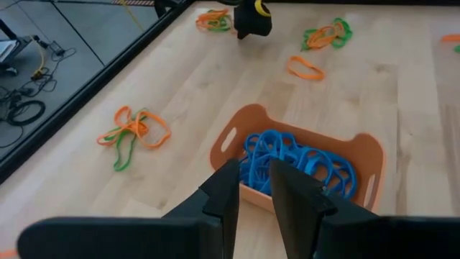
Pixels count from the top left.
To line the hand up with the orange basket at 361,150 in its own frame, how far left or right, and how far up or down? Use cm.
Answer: You'd move 12.1 cm to the right and 4.2 cm down.
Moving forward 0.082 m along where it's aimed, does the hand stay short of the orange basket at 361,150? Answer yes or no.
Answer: yes
